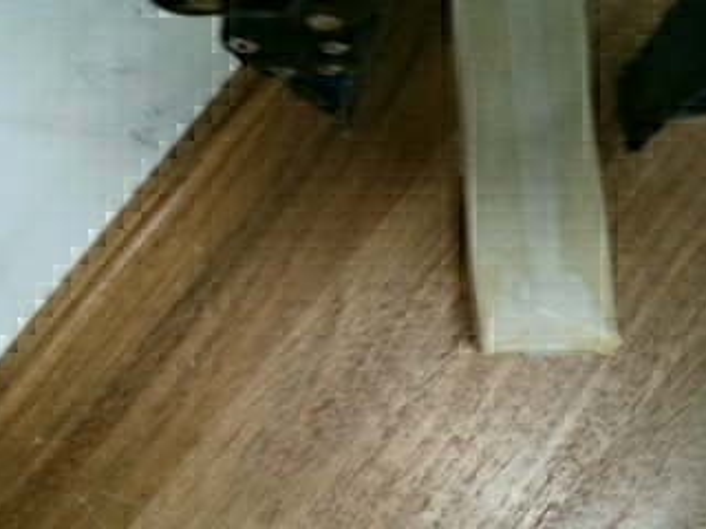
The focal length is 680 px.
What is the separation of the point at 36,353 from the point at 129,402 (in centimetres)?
3.5

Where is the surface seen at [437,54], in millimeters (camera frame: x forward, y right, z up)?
(207, 26, 64)

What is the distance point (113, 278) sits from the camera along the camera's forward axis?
215 millimetres

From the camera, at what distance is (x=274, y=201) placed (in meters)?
0.209

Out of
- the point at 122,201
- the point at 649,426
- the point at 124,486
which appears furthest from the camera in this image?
the point at 122,201

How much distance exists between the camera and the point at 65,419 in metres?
0.211

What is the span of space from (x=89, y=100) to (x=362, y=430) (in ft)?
0.490

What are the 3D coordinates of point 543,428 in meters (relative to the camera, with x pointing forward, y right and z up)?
(0.189, 0.053, -0.046)

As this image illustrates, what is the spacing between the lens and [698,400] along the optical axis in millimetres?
184

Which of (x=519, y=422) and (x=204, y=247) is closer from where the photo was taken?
(x=519, y=422)

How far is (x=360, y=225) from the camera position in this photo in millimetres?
204

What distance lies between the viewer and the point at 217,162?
0.214 meters

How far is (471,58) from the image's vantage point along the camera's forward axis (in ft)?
0.576

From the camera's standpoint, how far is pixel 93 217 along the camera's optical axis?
9.22 inches

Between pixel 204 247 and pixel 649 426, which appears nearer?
pixel 649 426

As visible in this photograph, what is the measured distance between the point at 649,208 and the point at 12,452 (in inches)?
8.03

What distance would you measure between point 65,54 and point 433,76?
0.135 meters

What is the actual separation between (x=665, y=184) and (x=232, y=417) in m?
0.142

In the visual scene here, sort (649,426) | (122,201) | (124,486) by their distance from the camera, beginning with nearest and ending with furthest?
(649,426) → (124,486) → (122,201)

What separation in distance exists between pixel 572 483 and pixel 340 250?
0.302ft

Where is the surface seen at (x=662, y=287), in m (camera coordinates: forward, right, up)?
(0.189, 0.086, -0.006)

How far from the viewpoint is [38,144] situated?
241mm
